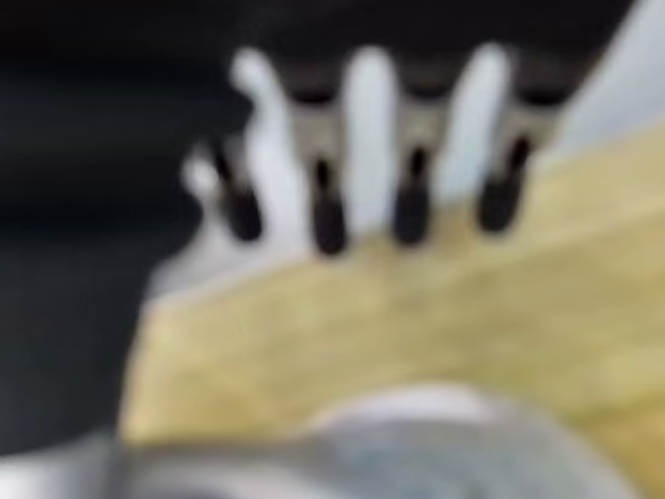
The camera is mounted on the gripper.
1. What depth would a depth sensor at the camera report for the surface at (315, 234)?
134 millimeters
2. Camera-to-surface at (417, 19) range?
73 millimeters
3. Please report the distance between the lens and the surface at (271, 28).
67 millimeters
